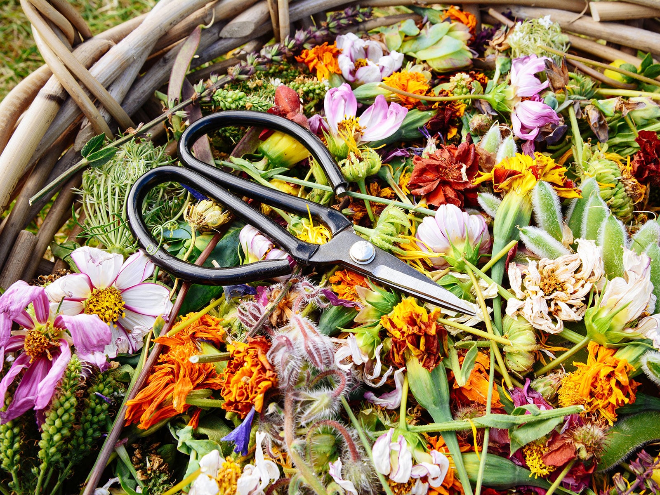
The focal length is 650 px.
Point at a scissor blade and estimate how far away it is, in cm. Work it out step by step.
Pixel: (389, 272)
Endpoints: (323, 245), (473, 311)
Size in pixels = √((473 - 323)² + (311 - 245)²) = 164 px
Real size ≈ 7.4 cm
Depth = focal length · real size / size in pixels = 650 · 7.4 / 164 = 29.3 cm
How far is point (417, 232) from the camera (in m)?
0.31
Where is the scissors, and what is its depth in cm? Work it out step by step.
Pixel: (296, 247)
Endpoints: (146, 173), (473, 311)
Size in pixels = √((473 - 146)² + (311 - 173)²) = 355 px
Real size ≈ 16.7 cm
Depth = focal length · real size / size in pixels = 650 · 16.7 / 355 = 30.6 cm
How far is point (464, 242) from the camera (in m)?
0.30
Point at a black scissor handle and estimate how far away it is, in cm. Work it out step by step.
Pixel: (266, 123)
Endpoints: (189, 126), (338, 166)
Size in pixels = √((338 - 189)² + (166 - 126)²) = 154 px
Real size ≈ 7.8 cm
Depth = focal length · real size / size in pixels = 650 · 7.8 / 154 = 32.9 cm
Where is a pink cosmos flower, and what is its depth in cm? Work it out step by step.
Pixel: (113, 295)
Endpoints: (69, 274), (155, 319)
Size in pixels = √((155 - 69)² + (319 - 274)²) = 97 px
Real size ≈ 4.6 cm
Depth = focal length · real size / size in pixels = 650 · 4.6 / 97 = 30.8 cm
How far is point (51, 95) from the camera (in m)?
0.33
